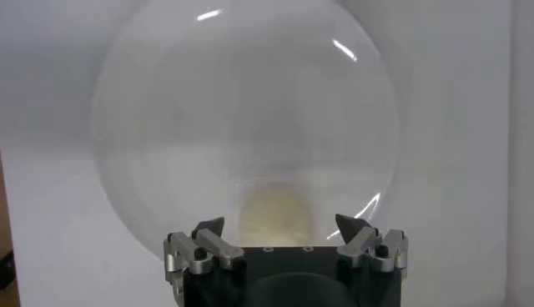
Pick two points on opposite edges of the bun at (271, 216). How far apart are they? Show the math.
Actual span: about 8.3 cm
Edge pixels: (239, 216), (312, 216)
Apparent span = 312 - 239 = 73 px
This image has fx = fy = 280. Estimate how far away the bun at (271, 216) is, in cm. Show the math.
Distance from the camera = focal length * actual span / apparent span = 280 * 8.3 / 73 = 31.8 cm
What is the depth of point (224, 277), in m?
0.141
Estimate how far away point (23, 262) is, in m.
0.273
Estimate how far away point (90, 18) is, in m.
0.267
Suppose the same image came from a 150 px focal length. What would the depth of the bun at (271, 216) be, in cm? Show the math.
Distance from the camera = focal length * actual span / apparent span = 150 * 8.3 / 73 = 17.1 cm
